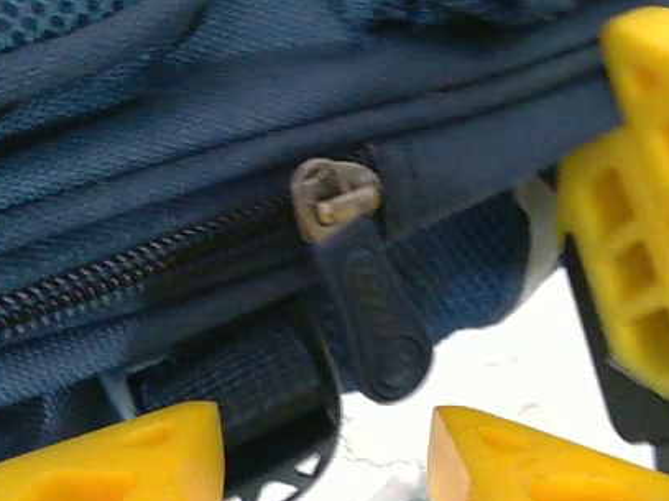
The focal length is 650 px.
Depth estimate for pixel (7, 4), please.
=> around 3.1 in
Depth estimate for pixel (661, 78), please.
=> around 3.8 in
Depth estimate for pixel (104, 367), please.
=> around 3.7 in
Depth estimate for pixel (216, 487), please.
=> around 3.6 in
Depth estimate for pixel (160, 307), please.
=> around 3.8 in
Depth estimate for pixel (298, 340), please.
=> around 4.1 in
